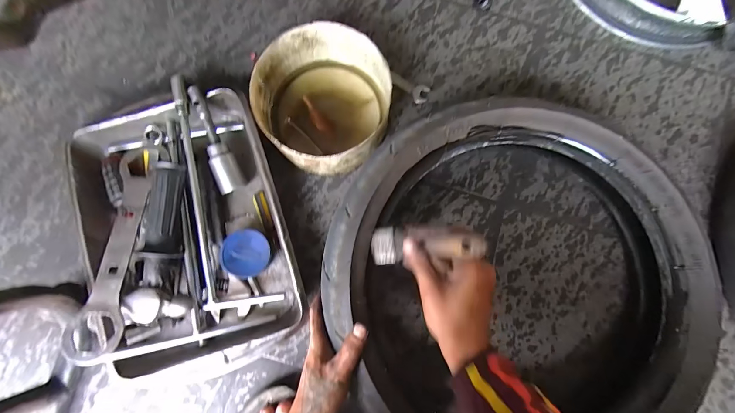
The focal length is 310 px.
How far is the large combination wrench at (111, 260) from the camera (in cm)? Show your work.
Edge pixels: (139, 151), (71, 361)
Actual size across the view ≈ 27.6 cm
Size in pixels = sqrt((139 - 71)^2 + (361 - 151)^2) = 221 px
Distance from the camera = focal length * actual size / size in pixels = 310 * 27.6 / 221 = 38.7 cm
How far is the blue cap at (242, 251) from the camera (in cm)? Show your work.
Edge pixels: (219, 255), (271, 255)
Actual size across the view ≈ 6.6 cm
Size in pixels = 271 - 219 = 52 px
Distance from the camera = focal length * actual size / size in pixels = 310 * 6.6 / 52 = 39.3 cm
